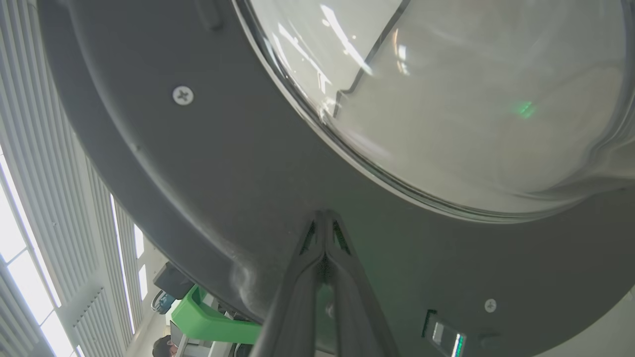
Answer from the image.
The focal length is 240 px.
depth of the spot at pixel (219, 174): 10.3 centimetres
